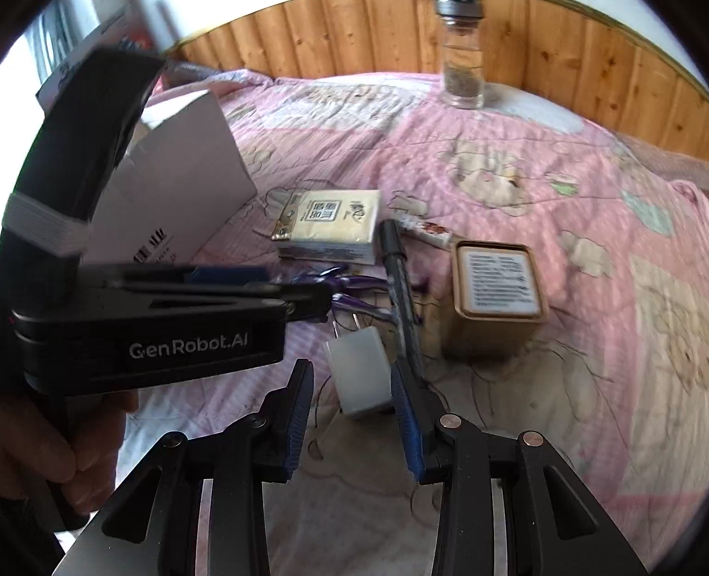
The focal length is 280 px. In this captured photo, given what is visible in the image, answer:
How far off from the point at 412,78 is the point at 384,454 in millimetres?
530

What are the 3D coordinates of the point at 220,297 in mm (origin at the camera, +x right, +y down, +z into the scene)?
(-41, 3, 80)

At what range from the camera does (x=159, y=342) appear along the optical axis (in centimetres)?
5.8

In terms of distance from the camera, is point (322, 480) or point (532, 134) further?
point (532, 134)

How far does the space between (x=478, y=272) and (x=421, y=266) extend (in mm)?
65

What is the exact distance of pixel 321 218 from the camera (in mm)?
194

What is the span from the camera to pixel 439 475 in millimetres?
63

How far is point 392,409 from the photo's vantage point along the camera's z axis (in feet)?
0.468

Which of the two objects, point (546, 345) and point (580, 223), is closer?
point (546, 345)

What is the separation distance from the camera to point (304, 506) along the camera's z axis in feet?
0.383

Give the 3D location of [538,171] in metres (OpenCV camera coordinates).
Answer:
(0.198, -0.126, 0.237)

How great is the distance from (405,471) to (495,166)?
0.280 m

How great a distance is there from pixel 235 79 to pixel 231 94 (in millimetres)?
54

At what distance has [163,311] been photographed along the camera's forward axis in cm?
6.0

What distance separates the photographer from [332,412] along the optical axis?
0.147 m

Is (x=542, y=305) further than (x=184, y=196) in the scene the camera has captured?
No

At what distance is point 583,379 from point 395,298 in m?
0.137

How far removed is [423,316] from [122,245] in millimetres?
227

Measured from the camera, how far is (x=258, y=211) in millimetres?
249

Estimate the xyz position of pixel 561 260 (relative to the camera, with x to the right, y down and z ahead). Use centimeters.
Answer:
(16.2, -2.3, 17.6)

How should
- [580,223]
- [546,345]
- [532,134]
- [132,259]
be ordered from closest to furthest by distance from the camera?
[546,345], [132,259], [580,223], [532,134]

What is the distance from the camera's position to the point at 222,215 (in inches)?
9.61

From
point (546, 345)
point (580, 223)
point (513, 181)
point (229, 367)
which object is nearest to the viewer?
point (229, 367)
